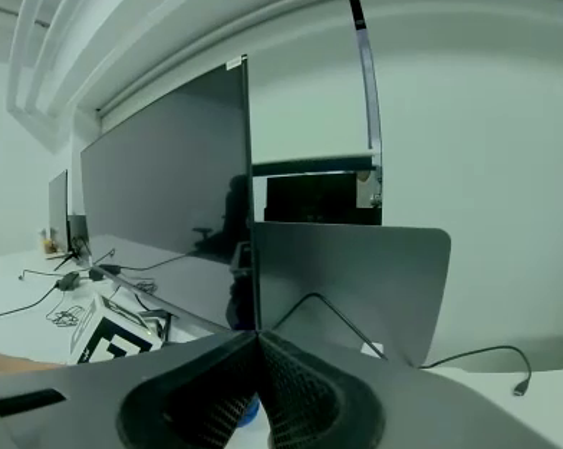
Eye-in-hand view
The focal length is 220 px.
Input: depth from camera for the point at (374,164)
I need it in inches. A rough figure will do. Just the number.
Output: 23
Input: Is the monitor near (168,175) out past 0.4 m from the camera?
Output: nope
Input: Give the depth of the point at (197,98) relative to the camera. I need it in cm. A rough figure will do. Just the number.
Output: 26
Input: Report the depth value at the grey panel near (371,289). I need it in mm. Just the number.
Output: 327
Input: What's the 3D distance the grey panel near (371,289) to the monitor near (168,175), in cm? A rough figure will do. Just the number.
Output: 36
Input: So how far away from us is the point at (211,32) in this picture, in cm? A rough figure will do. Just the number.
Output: 73
